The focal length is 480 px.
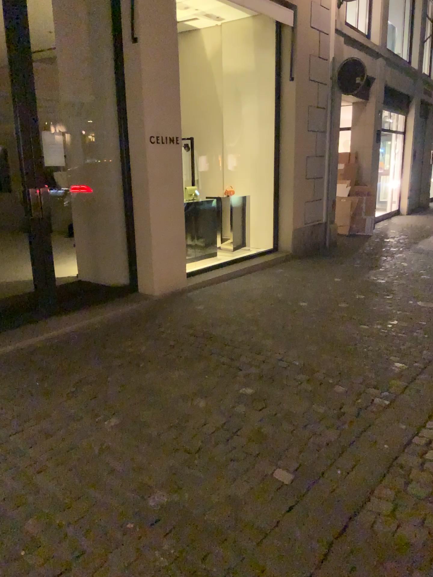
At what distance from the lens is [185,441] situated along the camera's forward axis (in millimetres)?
2633

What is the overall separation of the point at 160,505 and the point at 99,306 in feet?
9.55

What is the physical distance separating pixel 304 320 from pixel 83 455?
8.76ft

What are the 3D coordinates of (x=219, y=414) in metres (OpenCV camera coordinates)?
(0.02, 0.81, 2.92)

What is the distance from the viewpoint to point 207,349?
392 cm

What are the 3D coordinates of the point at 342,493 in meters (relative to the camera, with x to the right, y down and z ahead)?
(0.59, 0.98, 2.21)

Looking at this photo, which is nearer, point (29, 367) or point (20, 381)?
point (20, 381)

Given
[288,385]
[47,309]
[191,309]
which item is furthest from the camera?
[191,309]

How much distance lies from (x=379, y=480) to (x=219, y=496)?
30.6 inches

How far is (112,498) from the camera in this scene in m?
2.18

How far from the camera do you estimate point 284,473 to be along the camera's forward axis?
237 cm

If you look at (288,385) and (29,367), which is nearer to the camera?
(288,385)

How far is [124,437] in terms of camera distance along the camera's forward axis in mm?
2664

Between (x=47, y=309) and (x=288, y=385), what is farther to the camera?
(x=47, y=309)

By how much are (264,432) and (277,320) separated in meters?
1.97

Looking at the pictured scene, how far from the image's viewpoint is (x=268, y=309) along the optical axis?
4.94 m

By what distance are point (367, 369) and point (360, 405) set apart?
1.90 feet

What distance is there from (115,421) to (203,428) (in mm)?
525

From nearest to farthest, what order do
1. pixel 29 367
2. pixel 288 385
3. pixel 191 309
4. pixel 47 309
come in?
1. pixel 288 385
2. pixel 29 367
3. pixel 47 309
4. pixel 191 309

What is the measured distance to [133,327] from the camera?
14.4ft

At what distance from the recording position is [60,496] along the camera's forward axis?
2.19 m

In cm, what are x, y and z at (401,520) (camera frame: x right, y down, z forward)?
(78, 101, 202)

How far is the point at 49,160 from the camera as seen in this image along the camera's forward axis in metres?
4.39
